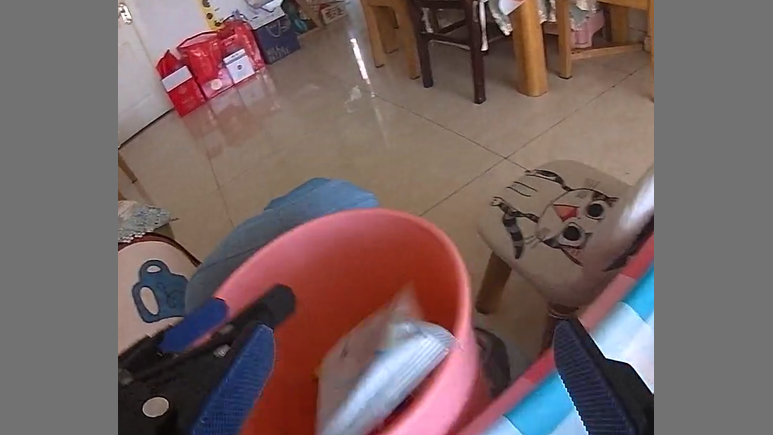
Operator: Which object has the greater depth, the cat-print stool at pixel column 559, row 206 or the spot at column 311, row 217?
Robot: the cat-print stool at pixel column 559, row 206
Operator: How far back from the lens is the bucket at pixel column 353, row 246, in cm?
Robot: 32.7cm.
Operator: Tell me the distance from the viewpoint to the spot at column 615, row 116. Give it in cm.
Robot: Maybe 112.1cm.
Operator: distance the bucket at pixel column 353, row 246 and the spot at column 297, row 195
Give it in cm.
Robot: Looks like 13.9cm.
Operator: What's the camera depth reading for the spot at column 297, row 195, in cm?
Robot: About 43.4cm.
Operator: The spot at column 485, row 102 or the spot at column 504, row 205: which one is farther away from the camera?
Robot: the spot at column 485, row 102
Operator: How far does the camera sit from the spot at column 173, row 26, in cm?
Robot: It's about 243.8cm away.
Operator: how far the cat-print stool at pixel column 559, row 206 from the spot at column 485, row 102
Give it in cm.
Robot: The distance is about 92.7cm.
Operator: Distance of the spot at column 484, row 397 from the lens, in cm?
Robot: It's roughly 24.7cm from the lens.
